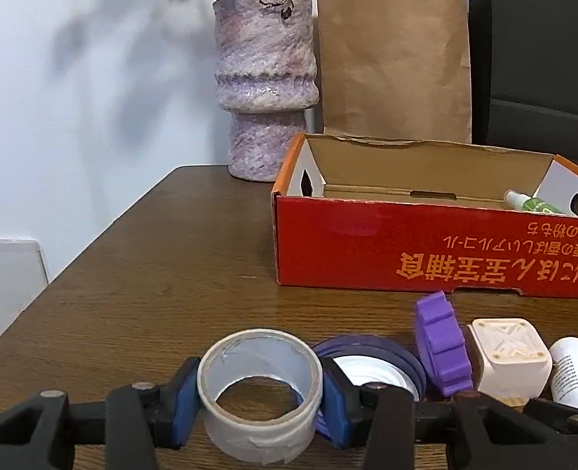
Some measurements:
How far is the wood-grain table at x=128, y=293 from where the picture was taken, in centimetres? It's roughly 30.7 cm from the lens.
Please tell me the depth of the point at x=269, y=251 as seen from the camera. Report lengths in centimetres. The point at x=269, y=251 sits about 36.8 cm away.
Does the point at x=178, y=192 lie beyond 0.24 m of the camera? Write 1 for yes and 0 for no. 1
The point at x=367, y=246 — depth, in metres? Looks like 0.291 m.
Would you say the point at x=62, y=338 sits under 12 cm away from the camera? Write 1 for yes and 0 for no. 0
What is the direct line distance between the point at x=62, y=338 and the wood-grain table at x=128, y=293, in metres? Approximately 0.067 m.
